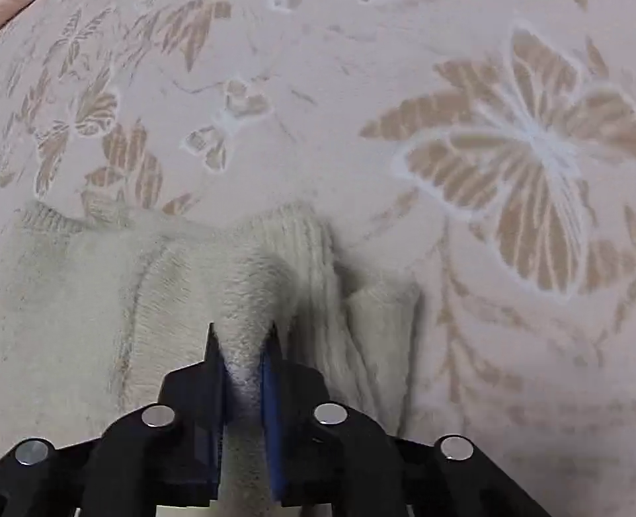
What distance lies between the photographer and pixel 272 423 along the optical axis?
0.273ft

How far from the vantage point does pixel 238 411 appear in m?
0.110

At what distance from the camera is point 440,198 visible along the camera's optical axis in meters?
0.180

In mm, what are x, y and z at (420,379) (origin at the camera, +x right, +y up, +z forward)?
(43, -49, 162)

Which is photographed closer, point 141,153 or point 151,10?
point 141,153

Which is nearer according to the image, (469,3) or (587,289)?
(587,289)

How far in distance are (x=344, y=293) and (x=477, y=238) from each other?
0.205 ft

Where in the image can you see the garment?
(80, 294)

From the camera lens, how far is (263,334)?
118 mm

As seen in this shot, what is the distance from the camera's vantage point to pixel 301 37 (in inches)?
9.52

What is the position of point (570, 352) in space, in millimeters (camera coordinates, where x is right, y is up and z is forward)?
(104, -38, 140)

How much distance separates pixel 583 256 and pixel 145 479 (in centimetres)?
17.1

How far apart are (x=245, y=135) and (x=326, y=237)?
10.8 centimetres

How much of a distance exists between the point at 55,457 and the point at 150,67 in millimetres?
331

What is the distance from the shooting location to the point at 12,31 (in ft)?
1.991

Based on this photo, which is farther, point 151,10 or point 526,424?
point 151,10

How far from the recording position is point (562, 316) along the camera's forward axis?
0.145 m

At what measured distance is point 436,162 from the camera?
0.185 metres
